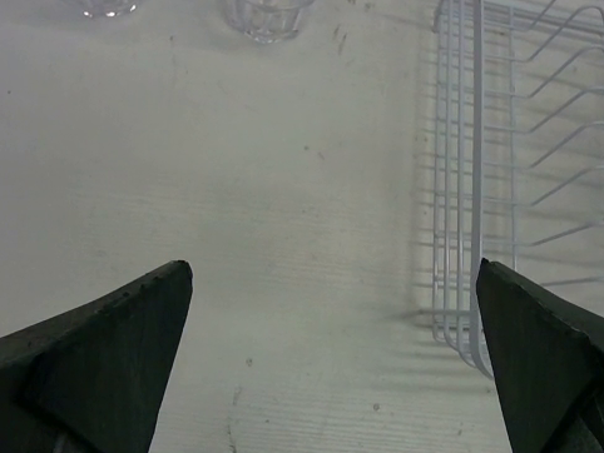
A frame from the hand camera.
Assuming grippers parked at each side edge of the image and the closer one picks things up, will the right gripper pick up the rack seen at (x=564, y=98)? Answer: yes
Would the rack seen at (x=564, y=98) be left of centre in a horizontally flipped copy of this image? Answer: yes
